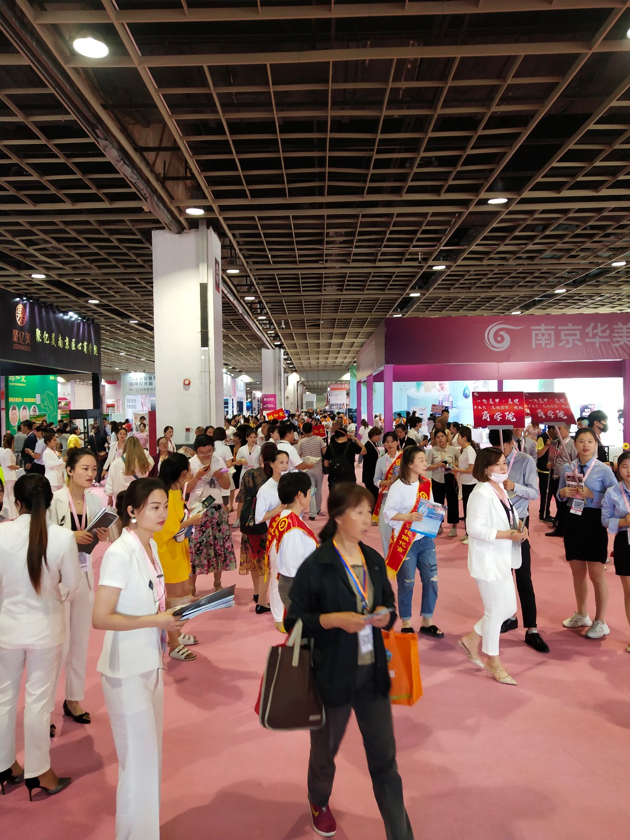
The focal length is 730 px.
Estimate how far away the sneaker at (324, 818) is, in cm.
336.0
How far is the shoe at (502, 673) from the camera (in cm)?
511.4
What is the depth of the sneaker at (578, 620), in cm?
634.4
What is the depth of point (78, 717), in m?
4.537
